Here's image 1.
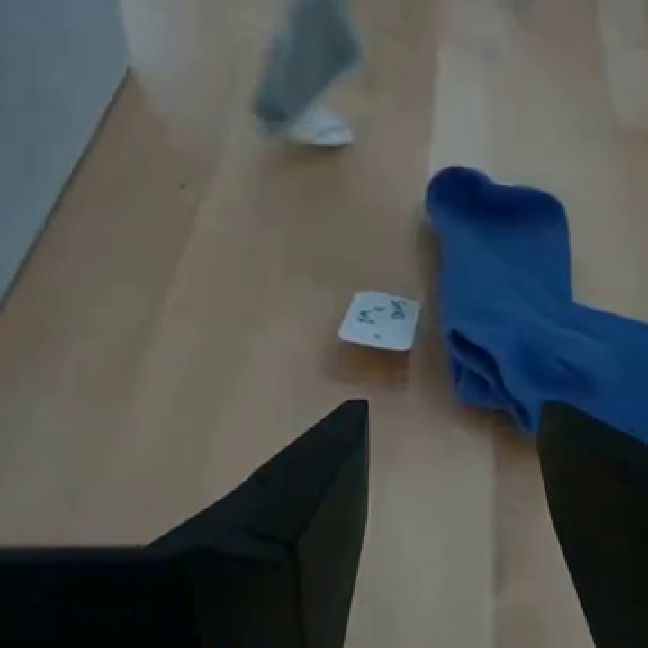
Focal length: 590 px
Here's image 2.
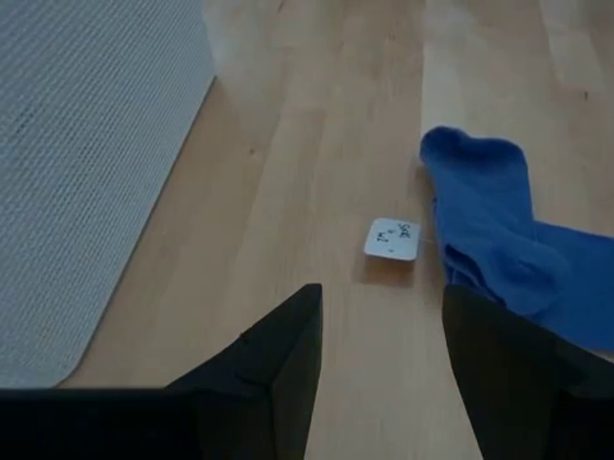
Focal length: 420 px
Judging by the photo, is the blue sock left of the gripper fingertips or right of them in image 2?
right

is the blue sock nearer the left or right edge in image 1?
right

